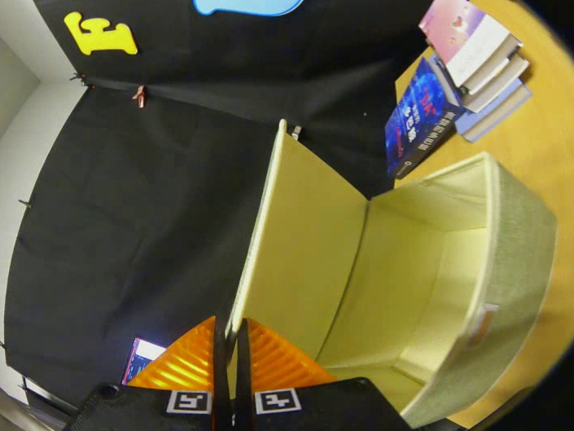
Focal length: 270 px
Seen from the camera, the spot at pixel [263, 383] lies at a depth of 7.7 cm.
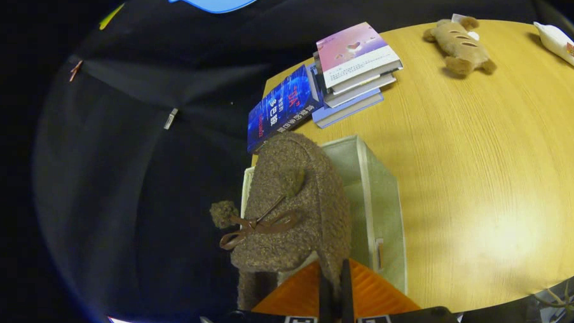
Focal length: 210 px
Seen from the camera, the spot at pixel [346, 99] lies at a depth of 41.6 cm.
